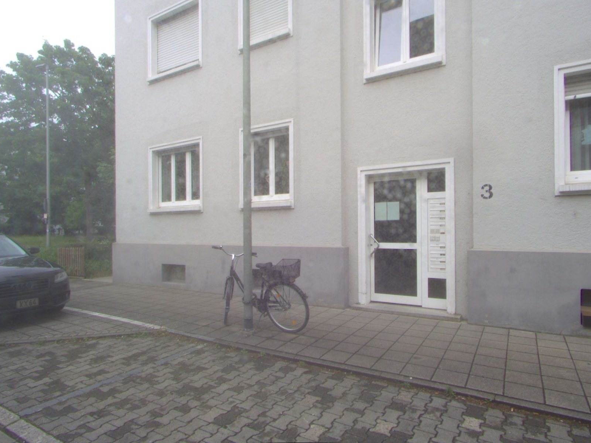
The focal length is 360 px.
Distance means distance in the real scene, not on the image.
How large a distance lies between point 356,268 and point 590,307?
3179 millimetres

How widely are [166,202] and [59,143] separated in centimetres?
2006

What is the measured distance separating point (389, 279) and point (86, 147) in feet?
82.5

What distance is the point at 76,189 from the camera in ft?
116

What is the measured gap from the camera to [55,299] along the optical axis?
577cm

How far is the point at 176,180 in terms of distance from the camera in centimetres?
887

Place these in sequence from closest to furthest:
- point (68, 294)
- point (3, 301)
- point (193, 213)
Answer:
point (3, 301), point (68, 294), point (193, 213)

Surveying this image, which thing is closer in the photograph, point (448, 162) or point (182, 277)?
point (448, 162)

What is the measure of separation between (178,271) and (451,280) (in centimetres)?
613

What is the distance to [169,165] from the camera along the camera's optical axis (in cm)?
948

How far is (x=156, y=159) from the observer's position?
9.09 metres

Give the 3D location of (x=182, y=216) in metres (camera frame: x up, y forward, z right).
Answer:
(0.12, 8.41, -2.61)

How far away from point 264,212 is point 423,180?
118 inches

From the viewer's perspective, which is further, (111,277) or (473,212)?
(111,277)

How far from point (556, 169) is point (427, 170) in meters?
1.65

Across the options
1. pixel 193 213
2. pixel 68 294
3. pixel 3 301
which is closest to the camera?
pixel 3 301

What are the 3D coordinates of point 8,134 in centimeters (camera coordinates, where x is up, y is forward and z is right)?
(502, 2216, -1731)

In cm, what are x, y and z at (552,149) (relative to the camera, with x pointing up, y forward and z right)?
(90, 470, 335)

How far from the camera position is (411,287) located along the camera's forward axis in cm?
593

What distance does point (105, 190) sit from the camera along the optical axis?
31189 millimetres

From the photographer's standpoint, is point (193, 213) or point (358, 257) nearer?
point (358, 257)

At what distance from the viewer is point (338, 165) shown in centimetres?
629

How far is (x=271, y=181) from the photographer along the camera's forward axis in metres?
7.32
